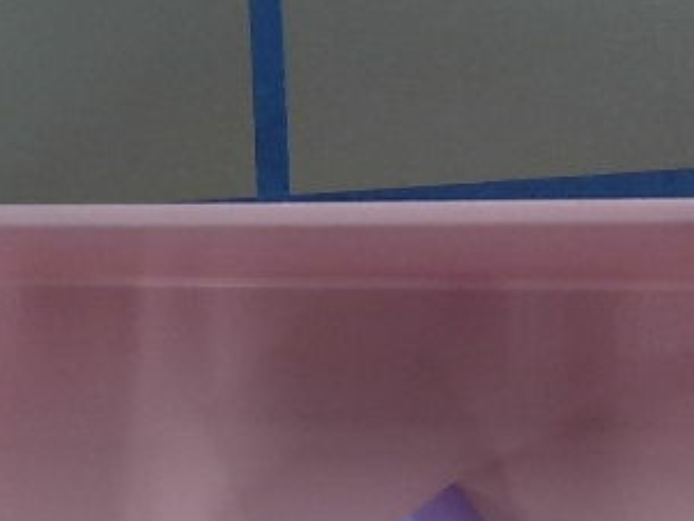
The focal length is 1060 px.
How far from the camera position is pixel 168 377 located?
0.318 meters

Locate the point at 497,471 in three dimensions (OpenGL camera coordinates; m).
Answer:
(0.042, -0.059, -0.291)

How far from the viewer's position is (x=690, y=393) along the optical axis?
0.279 m

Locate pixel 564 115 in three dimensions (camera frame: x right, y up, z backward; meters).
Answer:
(0.061, 0.041, -0.295)

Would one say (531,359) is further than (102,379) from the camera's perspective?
No

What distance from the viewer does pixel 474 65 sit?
303mm

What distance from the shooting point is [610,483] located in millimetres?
283

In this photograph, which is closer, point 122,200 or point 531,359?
point 531,359

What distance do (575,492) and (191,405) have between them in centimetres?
11.3

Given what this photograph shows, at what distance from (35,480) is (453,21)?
0.183 meters

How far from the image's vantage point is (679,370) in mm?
281

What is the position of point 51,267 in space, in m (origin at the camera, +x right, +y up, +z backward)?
(-0.081, -0.002, -0.304)

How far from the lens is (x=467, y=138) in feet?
0.990

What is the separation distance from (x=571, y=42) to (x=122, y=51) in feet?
0.445

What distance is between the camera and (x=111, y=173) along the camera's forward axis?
0.329 metres

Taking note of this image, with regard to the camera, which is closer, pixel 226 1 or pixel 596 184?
pixel 596 184

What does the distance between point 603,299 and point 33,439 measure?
173 millimetres

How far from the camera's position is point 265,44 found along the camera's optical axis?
320 mm

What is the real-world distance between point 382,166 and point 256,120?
1.62 inches

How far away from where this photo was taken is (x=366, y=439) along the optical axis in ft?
0.989

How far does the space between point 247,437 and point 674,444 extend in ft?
0.397
